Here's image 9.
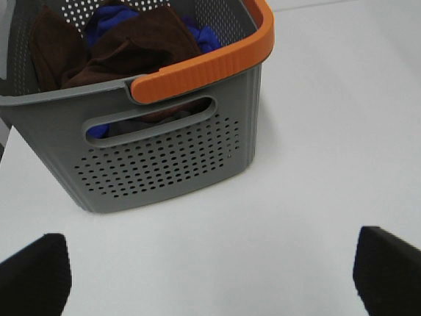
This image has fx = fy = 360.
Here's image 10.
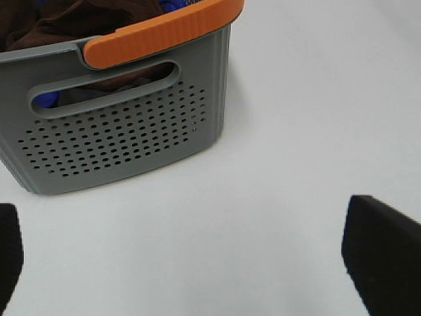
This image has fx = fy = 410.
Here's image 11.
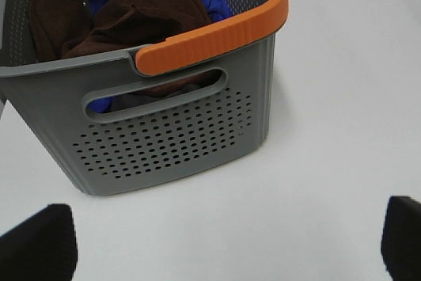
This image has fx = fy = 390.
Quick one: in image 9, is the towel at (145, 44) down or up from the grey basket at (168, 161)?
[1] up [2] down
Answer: [1]
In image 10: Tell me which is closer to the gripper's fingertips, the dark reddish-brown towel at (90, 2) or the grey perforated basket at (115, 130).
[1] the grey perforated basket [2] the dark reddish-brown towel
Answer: [1]
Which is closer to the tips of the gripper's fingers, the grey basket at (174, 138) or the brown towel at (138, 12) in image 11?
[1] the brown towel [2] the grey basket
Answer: [2]
